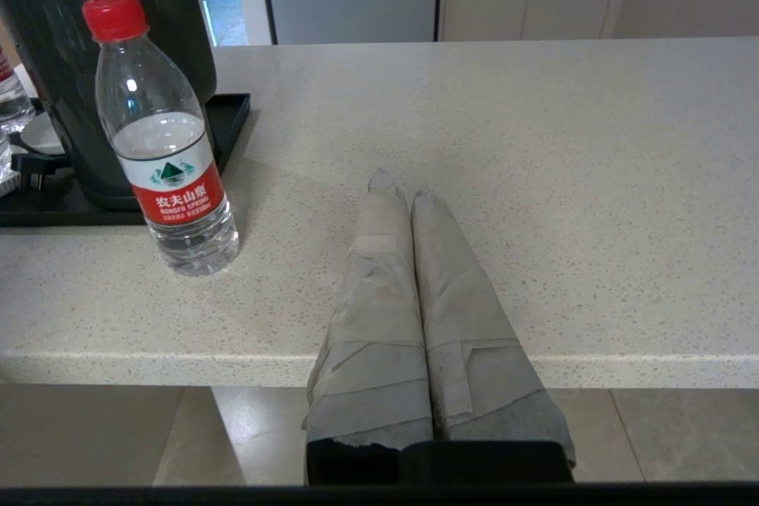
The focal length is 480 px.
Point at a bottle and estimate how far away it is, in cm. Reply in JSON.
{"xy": [147, 104], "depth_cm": 29.3}
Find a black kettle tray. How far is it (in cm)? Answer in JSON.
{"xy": [54, 206], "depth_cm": 46.2}
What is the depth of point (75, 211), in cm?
43.5
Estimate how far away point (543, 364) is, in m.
0.322
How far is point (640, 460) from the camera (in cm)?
110.3
